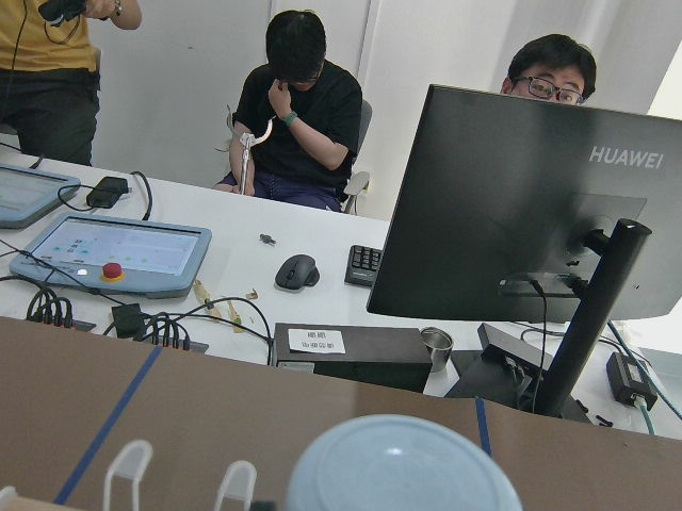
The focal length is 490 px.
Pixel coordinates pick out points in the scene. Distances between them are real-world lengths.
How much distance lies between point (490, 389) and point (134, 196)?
877 millimetres

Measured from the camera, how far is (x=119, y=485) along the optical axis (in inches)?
17.54

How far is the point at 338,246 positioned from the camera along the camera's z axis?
43.34 inches

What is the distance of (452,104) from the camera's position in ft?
1.71

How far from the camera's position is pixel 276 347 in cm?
68.9

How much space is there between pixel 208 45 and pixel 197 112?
12.59 inches

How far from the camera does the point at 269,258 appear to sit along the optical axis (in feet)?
3.31

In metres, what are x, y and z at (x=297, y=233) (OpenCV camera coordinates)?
(-0.101, -0.046, 1.118)

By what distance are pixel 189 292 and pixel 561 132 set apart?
25.04 inches

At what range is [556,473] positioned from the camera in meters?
0.54

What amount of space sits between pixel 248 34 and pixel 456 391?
1.99m

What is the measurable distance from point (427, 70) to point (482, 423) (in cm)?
196.2

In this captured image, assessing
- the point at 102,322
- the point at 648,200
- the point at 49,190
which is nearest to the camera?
the point at 648,200

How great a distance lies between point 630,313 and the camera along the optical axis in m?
0.76

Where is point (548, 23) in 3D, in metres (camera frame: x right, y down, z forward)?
(0.877, -0.980, 2.093)

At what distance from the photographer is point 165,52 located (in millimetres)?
2282

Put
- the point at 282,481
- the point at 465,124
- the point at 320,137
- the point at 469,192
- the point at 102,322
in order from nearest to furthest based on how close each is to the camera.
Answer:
the point at 282,481 < the point at 465,124 < the point at 469,192 < the point at 102,322 < the point at 320,137

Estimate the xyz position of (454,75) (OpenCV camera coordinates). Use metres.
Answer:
(0.508, -0.811, 2.233)

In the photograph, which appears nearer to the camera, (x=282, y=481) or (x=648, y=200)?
(x=282, y=481)

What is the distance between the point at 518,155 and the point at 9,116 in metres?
1.50

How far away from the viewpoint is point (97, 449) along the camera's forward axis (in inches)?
18.61

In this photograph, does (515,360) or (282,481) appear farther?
(515,360)
